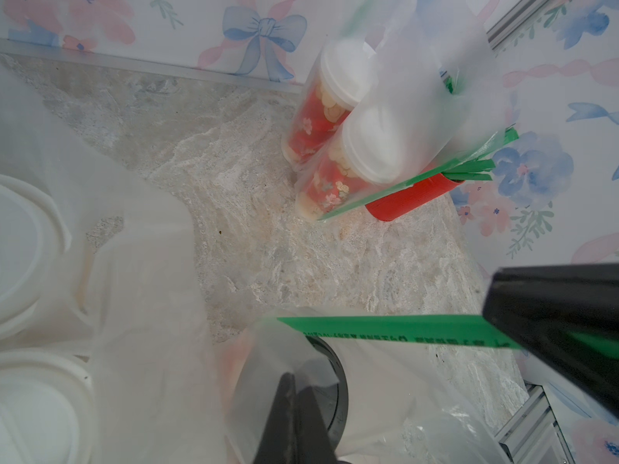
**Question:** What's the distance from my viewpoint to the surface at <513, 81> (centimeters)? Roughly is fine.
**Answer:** about 60 cm

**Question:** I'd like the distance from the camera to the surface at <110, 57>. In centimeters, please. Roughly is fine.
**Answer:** about 36 cm

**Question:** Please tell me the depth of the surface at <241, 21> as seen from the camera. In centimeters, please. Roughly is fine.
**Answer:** about 41 cm

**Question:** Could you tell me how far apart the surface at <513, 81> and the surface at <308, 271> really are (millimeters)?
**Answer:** about 614 mm

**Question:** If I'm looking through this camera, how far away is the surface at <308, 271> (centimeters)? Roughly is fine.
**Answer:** about 41 cm

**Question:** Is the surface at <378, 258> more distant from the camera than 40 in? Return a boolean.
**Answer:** false

